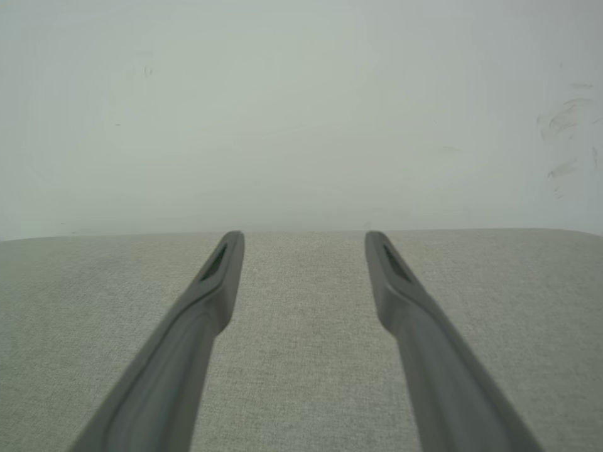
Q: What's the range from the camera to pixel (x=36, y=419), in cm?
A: 23 centimeters
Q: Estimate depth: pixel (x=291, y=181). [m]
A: 0.63 meters
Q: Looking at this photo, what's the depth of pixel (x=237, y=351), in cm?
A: 26 centimeters
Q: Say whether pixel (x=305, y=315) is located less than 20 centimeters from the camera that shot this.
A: no
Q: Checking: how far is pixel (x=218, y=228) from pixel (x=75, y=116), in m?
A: 0.38 meters
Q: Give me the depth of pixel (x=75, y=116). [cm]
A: 64 centimeters
